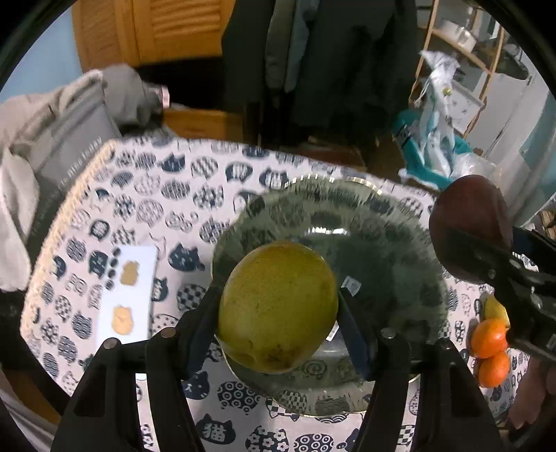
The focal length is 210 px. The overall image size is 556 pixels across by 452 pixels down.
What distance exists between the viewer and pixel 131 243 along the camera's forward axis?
0.230m

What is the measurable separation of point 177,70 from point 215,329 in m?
0.883

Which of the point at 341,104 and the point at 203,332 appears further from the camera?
the point at 341,104

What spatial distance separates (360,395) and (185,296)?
222mm

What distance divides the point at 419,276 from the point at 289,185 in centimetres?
20.4

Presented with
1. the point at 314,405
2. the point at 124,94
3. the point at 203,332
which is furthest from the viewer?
the point at 124,94

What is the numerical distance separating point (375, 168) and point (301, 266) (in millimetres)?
598

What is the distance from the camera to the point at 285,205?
26.7 centimetres

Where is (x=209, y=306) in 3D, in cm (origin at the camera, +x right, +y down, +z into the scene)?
(-3.0, 3.3, 9.0)

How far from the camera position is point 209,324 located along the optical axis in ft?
0.281

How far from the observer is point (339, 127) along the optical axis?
0.642 metres

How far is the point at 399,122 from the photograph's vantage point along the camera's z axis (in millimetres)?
445

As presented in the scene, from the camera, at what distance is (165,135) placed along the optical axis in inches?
25.09

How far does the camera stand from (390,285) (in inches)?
8.78

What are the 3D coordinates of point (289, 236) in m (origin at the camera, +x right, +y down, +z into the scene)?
(0.015, 0.003, 0.256)

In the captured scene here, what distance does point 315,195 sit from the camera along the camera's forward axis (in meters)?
0.271

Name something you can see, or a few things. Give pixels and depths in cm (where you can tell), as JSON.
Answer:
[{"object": "yellow-green pear", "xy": [278, 308], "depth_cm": 8.2}, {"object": "clear glass plate", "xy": [382, 250]}, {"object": "yellow fruit", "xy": [495, 308]}, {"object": "apple", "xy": [469, 226]}]

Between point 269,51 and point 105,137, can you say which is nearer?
point 105,137
